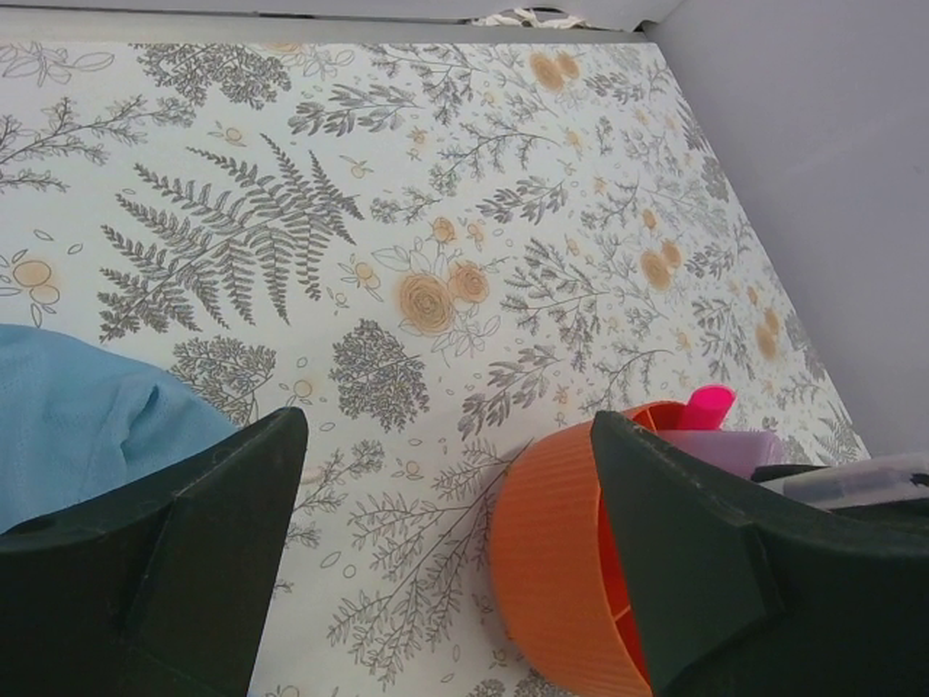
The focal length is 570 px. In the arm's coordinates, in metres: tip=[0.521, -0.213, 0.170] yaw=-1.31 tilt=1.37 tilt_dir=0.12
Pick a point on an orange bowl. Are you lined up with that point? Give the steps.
Orange bowl: pixel (562, 598)
Where the gripper would land if lowered straight down: (266, 504)
Gap right in the picture ≈ 0.111 m
Gap up in the picture ≈ -0.038 m
Picture right, in the arm's axes = (cos(yaw), sin(yaw)) = (cos(-1.31), sin(-1.31)) = (0.258, -0.966)
Picture up, in the arm's axes = (-sin(yaw), cos(yaw)) = (0.966, 0.258)
Move = gap right * picture right + gap up * picture up = 0.111 * (0.258, -0.966) + (-0.038) * (0.966, 0.258) = (-0.008, -0.117) m
New position = tip + move = (0.521, -0.213) + (-0.008, -0.117) = (0.513, -0.330) m
Length of the move = sqrt((-0.008)^2 + (-0.117)^2) = 0.117 m
Lined up (within 0.02 m)? 0.117 >= 0.02, so no
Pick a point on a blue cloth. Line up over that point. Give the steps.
Blue cloth: pixel (95, 420)
Where the gripper would land if lowered straight down: (266, 504)
Gap right in the picture ≈ -0.075 m
Gap up in the picture ≈ 0.017 m
Picture right, in the arm's axes = (cos(yaw), sin(yaw)) = (cos(-1.31), sin(-1.31)) = (0.258, -0.966)
Picture up, in the arm's axes = (-sin(yaw), cos(yaw)) = (0.966, 0.258)
Move = gap right * picture right + gap up * picture up = -0.075 * (0.258, -0.966) + 0.017 * (0.966, 0.258) = (-0.003, 0.077) m
New position = tip + move = (0.521, -0.213) + (-0.003, 0.077) = (0.518, -0.136) m
Length of the move = sqrt((-0.003)^2 + 0.077^2) = 0.077 m
Lined up already (within 0.02 m)? 0.077 >= 0.02, so no
